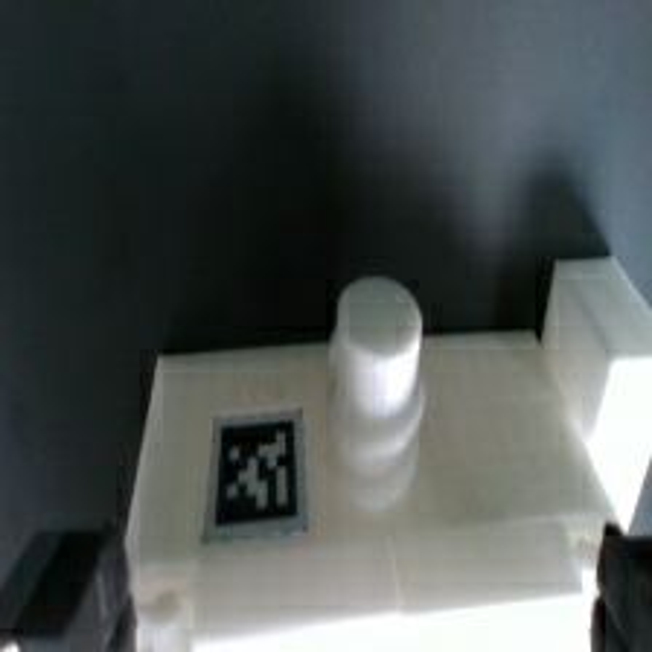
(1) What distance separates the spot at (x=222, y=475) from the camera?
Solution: 11.7 cm
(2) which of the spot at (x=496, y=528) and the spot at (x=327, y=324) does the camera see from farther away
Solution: the spot at (x=327, y=324)
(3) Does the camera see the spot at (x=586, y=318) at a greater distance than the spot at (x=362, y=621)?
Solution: yes
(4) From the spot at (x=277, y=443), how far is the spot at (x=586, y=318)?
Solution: 8.9 cm
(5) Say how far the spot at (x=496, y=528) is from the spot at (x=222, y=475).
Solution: 6.8 cm
